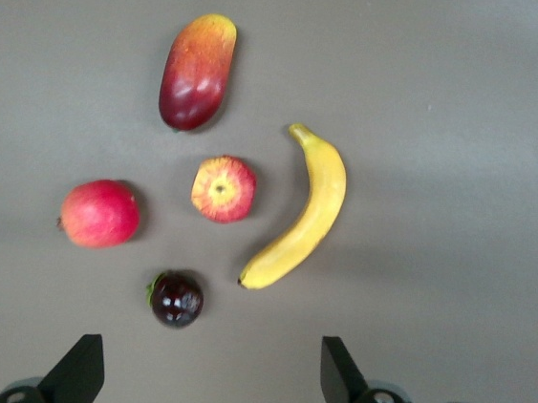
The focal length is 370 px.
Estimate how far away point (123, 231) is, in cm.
39.4
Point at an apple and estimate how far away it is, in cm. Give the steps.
Location: (224, 187)
Endpoints: (214, 220), (233, 157)
Size in pixels = √((233 - 214)² + (220 - 157)²) = 66 px
Real size ≈ 6.6 cm
Distance from the camera = focal length × real size / size in pixels = 370 × 6.6 / 66 = 37.0 cm
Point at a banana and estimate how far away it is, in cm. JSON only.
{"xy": [321, 212], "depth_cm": 38.8}
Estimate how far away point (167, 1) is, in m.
0.402
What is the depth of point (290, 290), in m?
0.446
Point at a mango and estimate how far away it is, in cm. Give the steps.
Location: (199, 71)
Endpoints: (183, 130), (210, 15)
Size in pixels = √((210 - 183)² + (130 - 15)²) = 118 px
Real size ≈ 11.5 cm
Distance from the camera = focal length × real size / size in pixels = 370 × 11.5 / 118 = 36.1 cm
